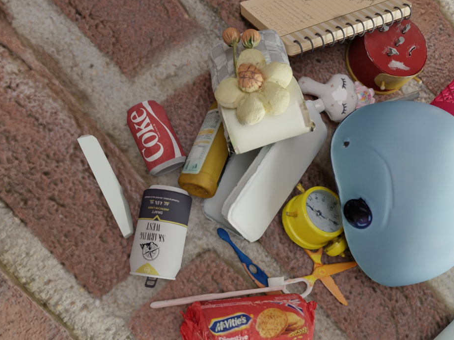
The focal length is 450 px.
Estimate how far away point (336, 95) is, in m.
0.69
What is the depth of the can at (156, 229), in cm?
58.5
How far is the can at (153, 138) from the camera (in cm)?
61.9
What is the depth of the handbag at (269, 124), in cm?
57.8
